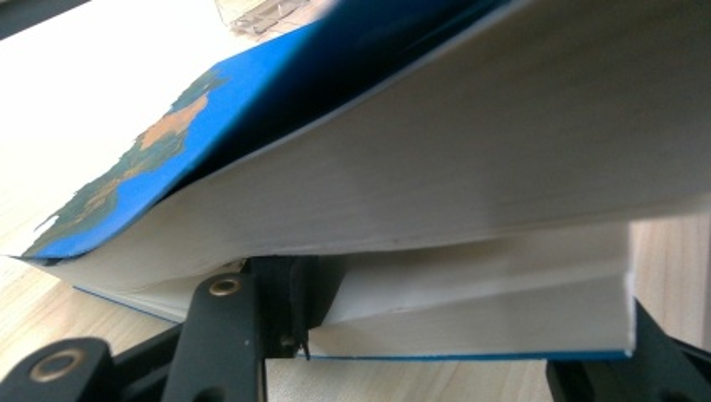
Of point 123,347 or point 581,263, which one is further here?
point 123,347

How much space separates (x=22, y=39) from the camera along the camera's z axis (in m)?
0.38

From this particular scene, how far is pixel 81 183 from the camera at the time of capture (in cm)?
23.6

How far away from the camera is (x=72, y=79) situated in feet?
1.05

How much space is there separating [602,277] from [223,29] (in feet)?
1.29

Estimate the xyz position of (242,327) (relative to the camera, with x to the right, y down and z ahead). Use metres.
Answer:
(-0.019, 0.022, 0.062)

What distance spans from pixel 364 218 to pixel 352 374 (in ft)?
0.38

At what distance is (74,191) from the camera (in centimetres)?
23.2

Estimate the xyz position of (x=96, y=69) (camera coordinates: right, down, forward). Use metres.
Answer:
(-0.236, -0.120, 0.328)

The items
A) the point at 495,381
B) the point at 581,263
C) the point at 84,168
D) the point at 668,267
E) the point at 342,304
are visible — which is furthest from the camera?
the point at 84,168

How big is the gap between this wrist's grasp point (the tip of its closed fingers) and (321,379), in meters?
0.08

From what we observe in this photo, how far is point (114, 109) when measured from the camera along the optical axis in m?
0.29

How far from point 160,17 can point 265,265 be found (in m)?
0.42

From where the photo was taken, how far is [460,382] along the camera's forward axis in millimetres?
148

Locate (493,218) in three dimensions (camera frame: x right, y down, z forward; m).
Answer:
(0.020, 0.002, 0.052)

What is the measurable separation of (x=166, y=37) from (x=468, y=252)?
0.40 m

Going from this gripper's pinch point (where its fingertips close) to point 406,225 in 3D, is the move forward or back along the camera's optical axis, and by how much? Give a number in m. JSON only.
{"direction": "back", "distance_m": 0.055}

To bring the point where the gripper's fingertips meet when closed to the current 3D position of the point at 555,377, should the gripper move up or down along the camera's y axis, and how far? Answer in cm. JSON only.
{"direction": "down", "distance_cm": 2.4}

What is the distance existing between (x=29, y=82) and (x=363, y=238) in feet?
1.33

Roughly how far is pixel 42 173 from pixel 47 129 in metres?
0.05

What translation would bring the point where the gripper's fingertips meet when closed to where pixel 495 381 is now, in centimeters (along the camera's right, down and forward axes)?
(4.7, 6.6, 3.4)

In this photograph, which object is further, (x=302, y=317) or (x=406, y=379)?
(x=406, y=379)

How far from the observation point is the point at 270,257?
0.08m

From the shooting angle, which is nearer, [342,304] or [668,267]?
[342,304]

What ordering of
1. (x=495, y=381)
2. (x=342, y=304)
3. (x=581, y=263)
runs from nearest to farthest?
(x=581, y=263)
(x=342, y=304)
(x=495, y=381)

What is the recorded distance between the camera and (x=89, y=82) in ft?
1.03

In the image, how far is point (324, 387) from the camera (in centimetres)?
15.1
